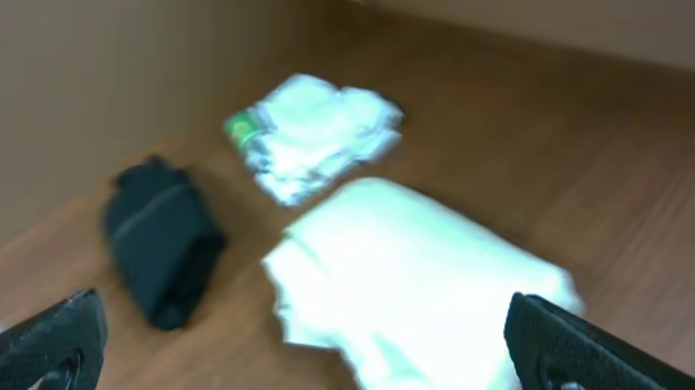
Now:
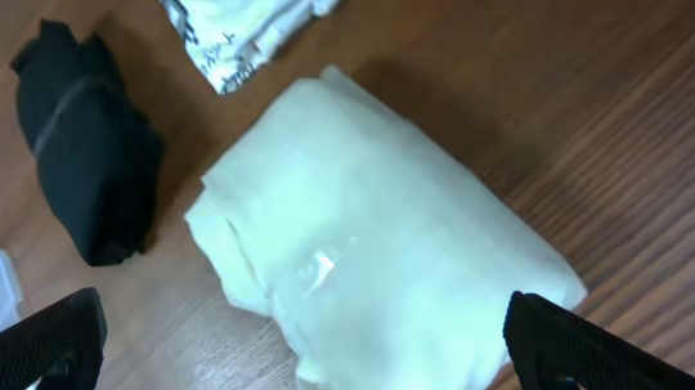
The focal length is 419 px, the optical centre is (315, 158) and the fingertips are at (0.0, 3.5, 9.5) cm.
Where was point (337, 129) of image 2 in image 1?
[394, 195]
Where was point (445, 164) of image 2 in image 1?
[468, 221]
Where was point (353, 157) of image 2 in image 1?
[404, 214]
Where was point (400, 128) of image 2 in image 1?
[435, 203]
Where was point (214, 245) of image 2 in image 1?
[290, 277]
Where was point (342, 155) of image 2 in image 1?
[399, 208]
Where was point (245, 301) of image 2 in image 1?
[309, 328]
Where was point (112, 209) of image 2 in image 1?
[185, 271]
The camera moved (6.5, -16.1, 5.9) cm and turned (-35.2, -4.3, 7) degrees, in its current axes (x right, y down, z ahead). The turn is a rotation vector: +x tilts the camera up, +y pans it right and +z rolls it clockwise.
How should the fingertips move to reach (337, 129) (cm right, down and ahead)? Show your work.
Match in image 1: (394, 195)
Lens distortion: small
Without the rotation = (394, 195) rotated by (35.2, 4.3, -7) degrees = (430, -102)
Shift in y = -102 - 129 = -231 px
Pixels from centre = -102 - 158 = -260 px
Depth = (focal length * move down - pixels from centre * move ahead) / shift = (419 * (-16.1) - (-260) * 5.9) / (-231) = (-6745.9 - (-1534)) / (-231) = -5211.9 / (-231) = 22.6 cm
Right of the camera = (x - centre x) * depth / focal length = (337 - 315) * 22.6 / 419 = 1.2 cm
Down from the camera = (y - centre y) * depth / focal length = (129 - 158) * 22.6 / 419 = -1.6 cm
Offset = (right, down, depth) - fingertips = (1.2, -1.6, 22.6) - (0.0, 3.5, 9.5) = (1.2, -5.1, 13.1) cm
Is that point where the fingertips would close? no
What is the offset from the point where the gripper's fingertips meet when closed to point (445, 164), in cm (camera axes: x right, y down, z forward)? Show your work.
Match in image 1: (468, 221)
Lens distortion: small
Without the rotation = (468, 221) rotated by (35.2, 4.3, -7) degrees = (517, -81)
Shift in y = -81 - 164 = -245 px
Pixels from centre = -81 - 158 = -239 px
Depth = (focal length * move down - pixels from centre * move ahead) / shift = (419 * (-16.1) - (-239) * 5.9) / (-245) = (-6745.9 - (-1410.1)) / (-245) = -5335.8 / (-245) = 21.8 cm
Right of the camera = (x - centre x) * depth / focal length = (445 - 315) * 21.8 / 419 = 6.8 cm
Down from the camera = (y - centre y) * depth / focal length = (164 - 158) * 21.8 / 419 = 0.3 cm
Offset = (right, down, depth) - fingertips = (6.8, 0.3, 21.8) - (0.0, 3.5, 9.5) = (6.8, -3.2, 12.3) cm
Is that point where the fingertips would close? no
